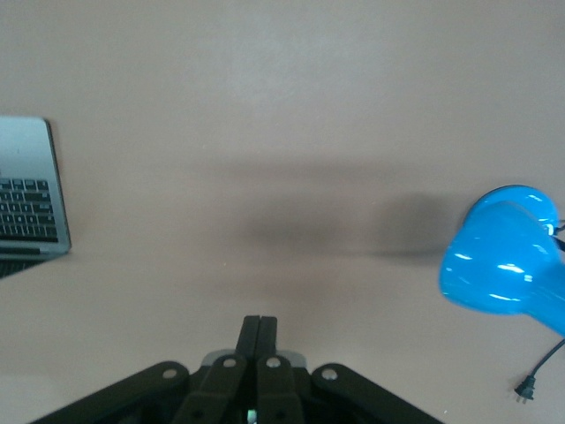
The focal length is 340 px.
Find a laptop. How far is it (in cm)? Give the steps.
Position in the image: (31, 200)
Edges: (35, 117), (35, 260)
Apparent size = 260 − 117 = 143 px
Actual size ≈ 23.0 cm
Depth = focal length × actual size ÷ apparent size = 340 × 23.0 ÷ 143 = 54.7 cm
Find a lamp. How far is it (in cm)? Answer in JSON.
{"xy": [503, 261], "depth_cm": 29.0}
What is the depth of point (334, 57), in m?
0.46
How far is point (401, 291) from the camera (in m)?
0.57
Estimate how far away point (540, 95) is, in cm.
47.1
